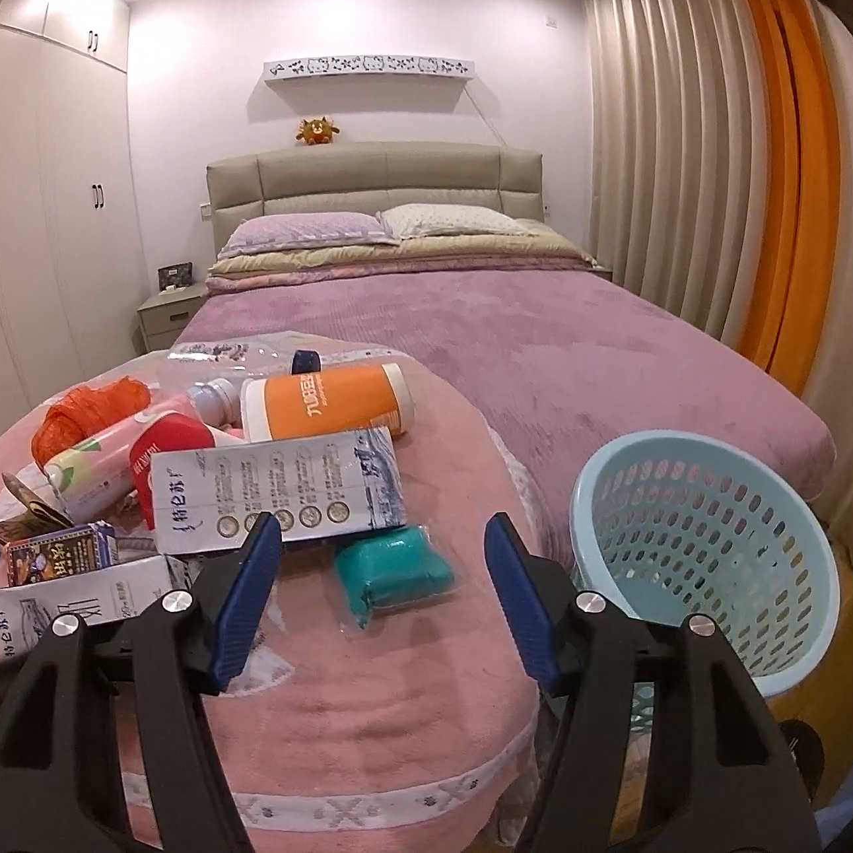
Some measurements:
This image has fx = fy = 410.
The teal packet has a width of 2 in.
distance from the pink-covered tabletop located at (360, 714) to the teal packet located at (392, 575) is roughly 3 in
